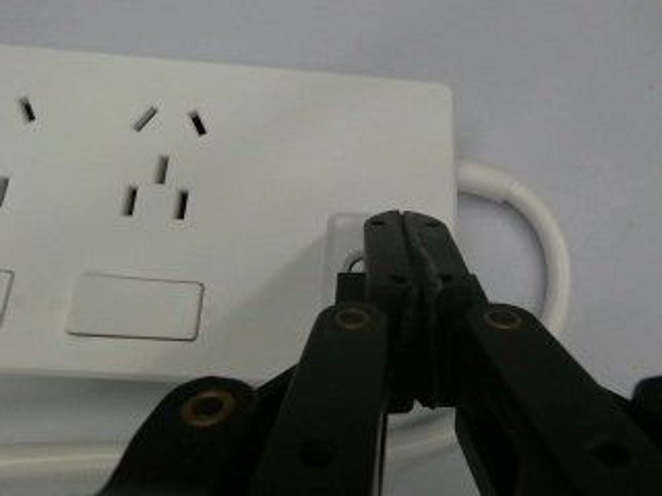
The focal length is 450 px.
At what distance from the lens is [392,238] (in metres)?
0.092

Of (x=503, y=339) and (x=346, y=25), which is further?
(x=346, y=25)

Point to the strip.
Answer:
[189,207]

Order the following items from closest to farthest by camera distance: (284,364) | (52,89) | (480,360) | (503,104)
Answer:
(480,360), (284,364), (52,89), (503,104)

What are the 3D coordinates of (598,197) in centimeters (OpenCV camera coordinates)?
(8.9, -1.7, 14.1)

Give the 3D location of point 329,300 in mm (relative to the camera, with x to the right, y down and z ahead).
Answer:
(0, 13, 108)

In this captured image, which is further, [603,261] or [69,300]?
[603,261]

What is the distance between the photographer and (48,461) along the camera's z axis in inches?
4.08

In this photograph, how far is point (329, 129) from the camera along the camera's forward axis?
122 mm

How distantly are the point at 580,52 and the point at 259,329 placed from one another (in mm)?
150

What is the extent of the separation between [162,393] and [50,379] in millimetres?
31

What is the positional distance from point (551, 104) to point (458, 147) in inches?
1.55

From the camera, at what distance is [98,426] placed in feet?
0.414

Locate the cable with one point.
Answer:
(553, 240)

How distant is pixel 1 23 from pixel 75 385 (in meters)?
0.125

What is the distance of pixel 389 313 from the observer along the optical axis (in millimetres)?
80

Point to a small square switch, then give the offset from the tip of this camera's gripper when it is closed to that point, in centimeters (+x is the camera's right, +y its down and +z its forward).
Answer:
(346,242), offset (-1.6, -0.9, 0.0)

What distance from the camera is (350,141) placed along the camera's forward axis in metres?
0.121

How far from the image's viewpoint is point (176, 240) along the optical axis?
11.4cm

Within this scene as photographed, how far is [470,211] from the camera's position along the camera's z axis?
14.0 cm
